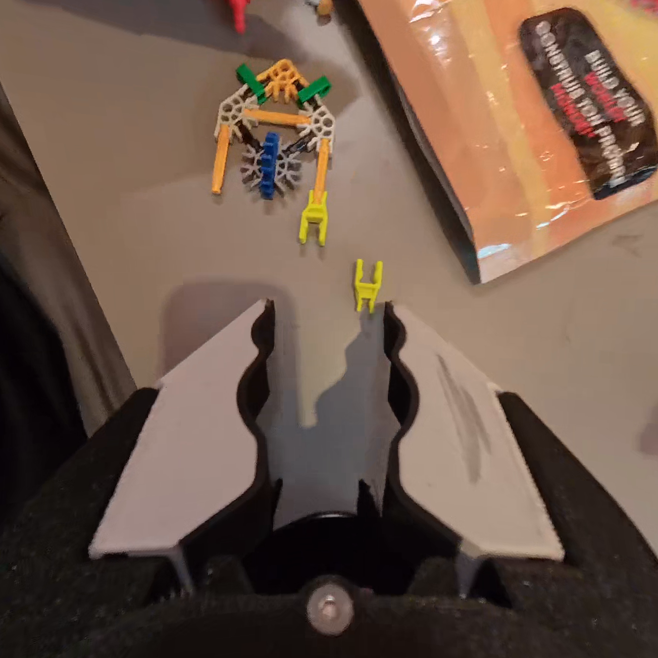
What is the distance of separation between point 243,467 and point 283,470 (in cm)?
8.3

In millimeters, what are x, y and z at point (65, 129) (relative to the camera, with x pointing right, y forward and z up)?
(-100, 161, 76)

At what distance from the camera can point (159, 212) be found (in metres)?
0.159

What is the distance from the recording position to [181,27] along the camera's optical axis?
165 millimetres

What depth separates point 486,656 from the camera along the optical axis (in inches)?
1.78

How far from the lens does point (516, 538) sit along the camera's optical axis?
2.44 inches

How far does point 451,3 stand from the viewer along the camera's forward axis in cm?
14.9

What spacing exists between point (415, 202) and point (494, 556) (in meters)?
0.132

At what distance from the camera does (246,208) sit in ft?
0.524

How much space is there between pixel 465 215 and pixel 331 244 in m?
0.050

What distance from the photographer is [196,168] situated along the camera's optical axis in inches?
6.32

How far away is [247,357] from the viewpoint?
0.104 meters

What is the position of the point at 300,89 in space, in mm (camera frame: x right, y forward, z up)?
(-11, 163, 92)

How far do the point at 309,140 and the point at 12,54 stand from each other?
0.387ft

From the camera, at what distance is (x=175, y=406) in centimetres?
8.8

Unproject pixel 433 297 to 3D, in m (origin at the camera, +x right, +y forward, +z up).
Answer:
(0.041, 0.158, 0.012)

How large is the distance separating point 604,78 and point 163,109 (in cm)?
16.4
